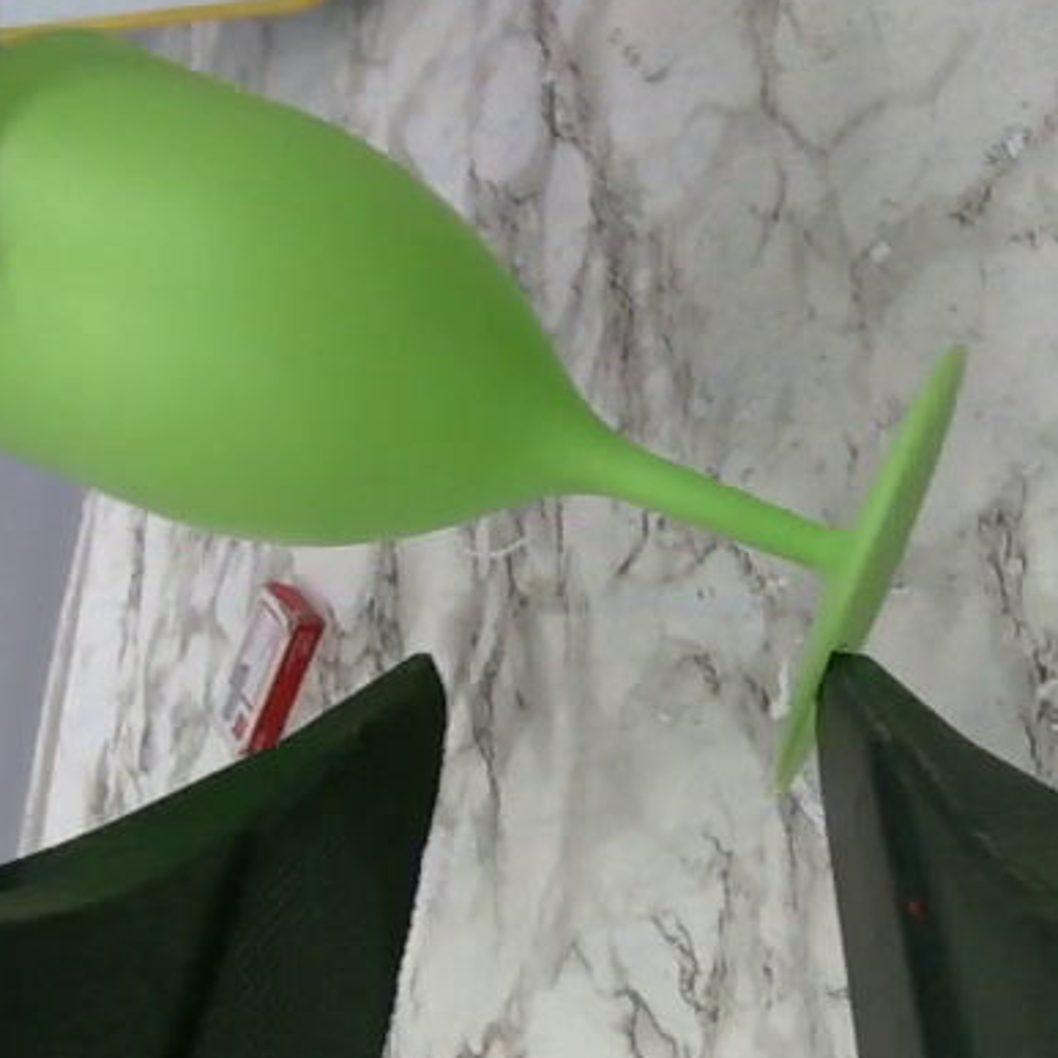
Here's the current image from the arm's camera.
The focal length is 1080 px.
Quick question, how long is the small red-white box? (Unit: cm) Round it. Number only.

7

please estimate depth for the small red-white box
(Unit: cm) Round it. Number only.

46

